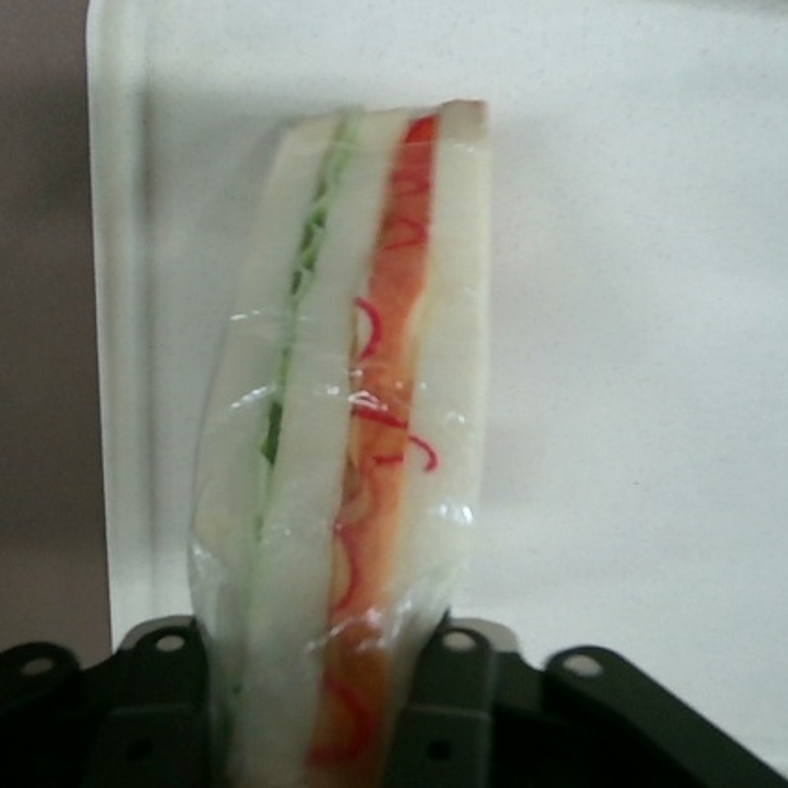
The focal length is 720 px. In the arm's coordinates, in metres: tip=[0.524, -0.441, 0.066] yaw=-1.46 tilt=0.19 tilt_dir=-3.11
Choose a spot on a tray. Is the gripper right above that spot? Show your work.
Tray: at (716, 363)
Going straight down, the gripper lands at: (351, 454)
Gap right in the image ≈ 0.107 m
Gap up in the image ≈ 0.029 m
Image right, in the arm's axes = (cos(yaw), sin(yaw)) = (cos(-1.46), sin(-1.46)) = (0.111, -0.994)
Image up, in the arm's axes = (-sin(yaw), cos(yaw)) = (0.994, 0.111)
Move = gap right × image right + gap up × image up = 0.107 × (0.111, -0.994) + 0.029 × (0.994, 0.111) = (0.041, -0.103) m
Goal = tip + move = (0.524, -0.441) + (0.041, -0.103) = (0.565, -0.544) m
Distance to move = √(0.041² + (-0.103)²) = 0.111 m
Lined up (within 0.02 m)? 0.111 ≥ 0.02, so no
